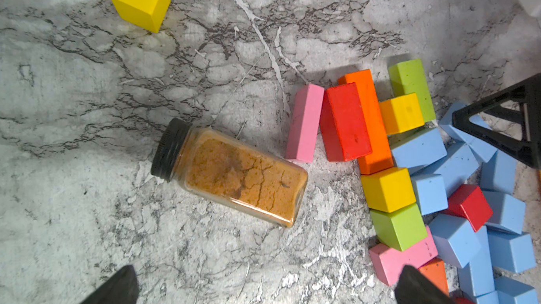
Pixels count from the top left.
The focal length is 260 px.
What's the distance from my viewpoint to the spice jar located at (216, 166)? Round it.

Roughly 0.17 m

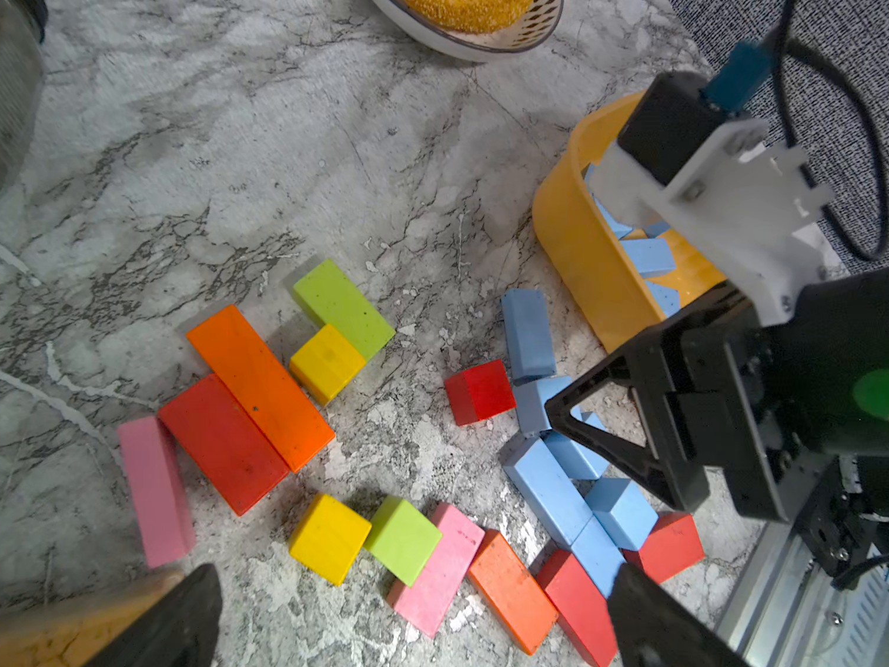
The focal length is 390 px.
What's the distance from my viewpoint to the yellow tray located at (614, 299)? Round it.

Roughly 0.27 m

